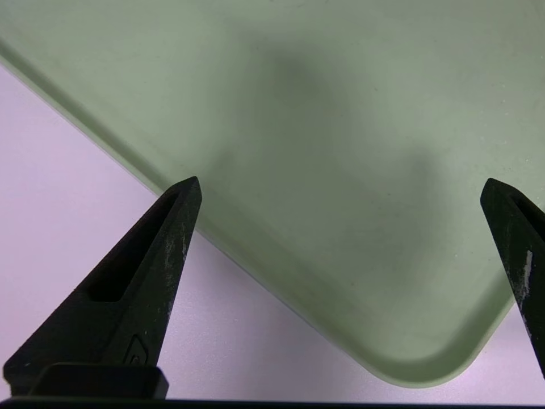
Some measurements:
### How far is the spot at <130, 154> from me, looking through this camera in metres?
0.193

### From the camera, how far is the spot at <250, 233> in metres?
0.184

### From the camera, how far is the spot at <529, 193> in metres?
0.177

